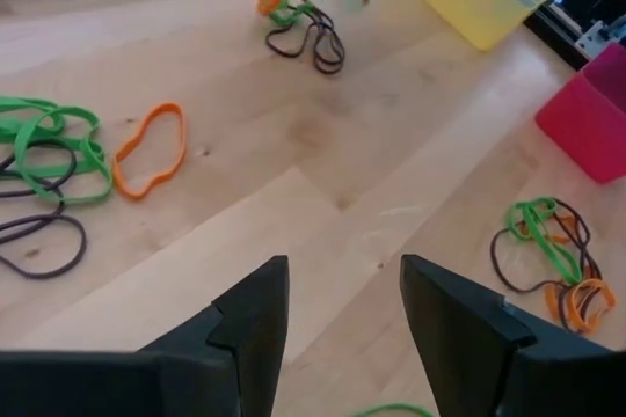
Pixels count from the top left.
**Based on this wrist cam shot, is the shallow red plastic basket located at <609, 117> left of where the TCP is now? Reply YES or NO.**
NO.

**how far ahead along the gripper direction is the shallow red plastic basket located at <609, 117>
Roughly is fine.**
Close to 30 centimeters.

